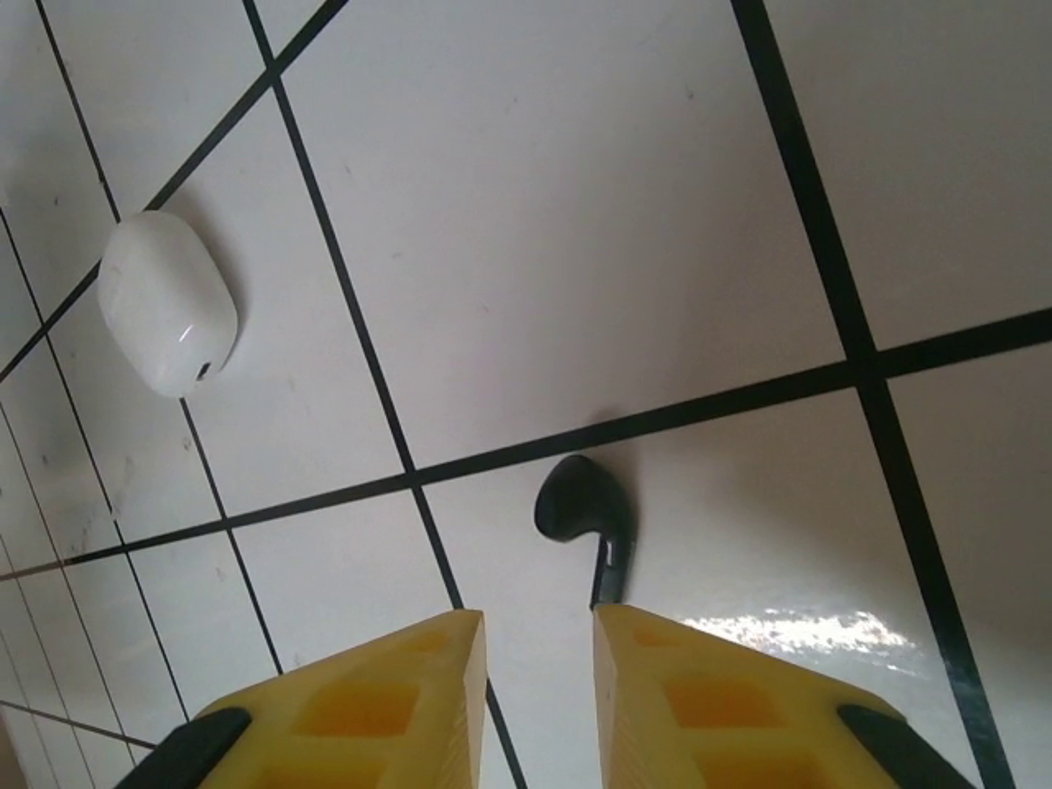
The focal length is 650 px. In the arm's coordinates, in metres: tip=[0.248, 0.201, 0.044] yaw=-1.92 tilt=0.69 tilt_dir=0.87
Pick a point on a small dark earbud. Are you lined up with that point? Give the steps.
Small dark earbud: pixel (582, 500)
Where the gripper would land if lowered straight down: (649, 553)
Offset right in the image ~ -0.010 m
Offset up in the image ~ 0.010 m
Image right, in the arm's axes = (cos(yaw), sin(yaw)) = (cos(-1.92), sin(-1.92)) = (-0.342, -0.940)
Image up, in the arm's axes = (-sin(yaw), cos(yaw)) = (0.940, -0.342)
Move = offset right * image right + offset up * image up = -0.010 * (-0.342, -0.940) + 0.010 * (0.940, -0.342) = (0.013, 0.006) m
Goal = tip + move = (0.248, 0.201) + (0.013, 0.006) = (0.261, 0.207) m
Distance to move = sqrt(0.013**2 + 0.006**2) = 0.014 m
Lined up (within 0.02 m)? 0.014 < 0.02, so yes
